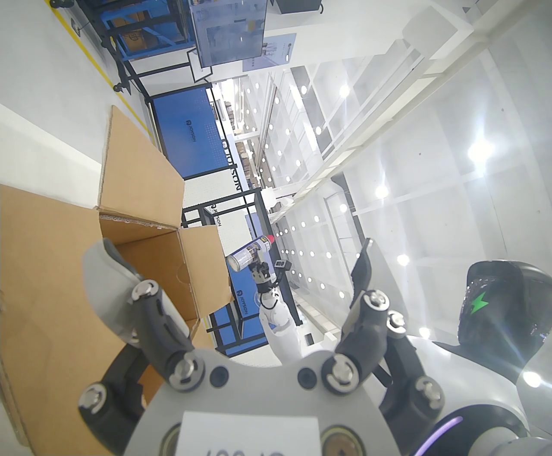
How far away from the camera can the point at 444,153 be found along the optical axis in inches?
147.83

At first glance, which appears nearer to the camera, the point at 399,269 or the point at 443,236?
the point at 443,236

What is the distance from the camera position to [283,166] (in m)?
6.106

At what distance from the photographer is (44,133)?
341mm

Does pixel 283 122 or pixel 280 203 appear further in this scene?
pixel 280 203

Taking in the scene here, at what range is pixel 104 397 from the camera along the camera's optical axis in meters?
0.061

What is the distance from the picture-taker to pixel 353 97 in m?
4.643

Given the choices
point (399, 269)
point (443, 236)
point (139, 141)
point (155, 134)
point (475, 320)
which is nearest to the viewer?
point (139, 141)

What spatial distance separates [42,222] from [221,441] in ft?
0.582

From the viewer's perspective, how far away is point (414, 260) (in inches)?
170.26

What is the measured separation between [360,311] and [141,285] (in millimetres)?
86

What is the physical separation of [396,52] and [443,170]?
2474 mm

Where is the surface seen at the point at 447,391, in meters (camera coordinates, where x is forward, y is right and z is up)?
(0.319, 0.314, -0.271)

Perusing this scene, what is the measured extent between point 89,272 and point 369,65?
5.649 meters

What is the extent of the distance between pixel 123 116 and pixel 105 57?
298.0cm

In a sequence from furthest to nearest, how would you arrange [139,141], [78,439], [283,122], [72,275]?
[283,122] → [139,141] → [72,275] → [78,439]

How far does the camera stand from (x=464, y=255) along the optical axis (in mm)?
3644

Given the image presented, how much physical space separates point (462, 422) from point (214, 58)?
3.444m

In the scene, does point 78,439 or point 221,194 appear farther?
point 221,194

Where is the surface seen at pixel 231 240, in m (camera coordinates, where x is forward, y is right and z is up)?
(3.294, -0.508, -0.142)

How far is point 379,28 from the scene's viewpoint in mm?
2862

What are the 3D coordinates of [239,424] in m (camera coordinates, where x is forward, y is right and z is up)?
(0.049, -0.006, -0.048)

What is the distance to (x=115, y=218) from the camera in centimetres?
25.5
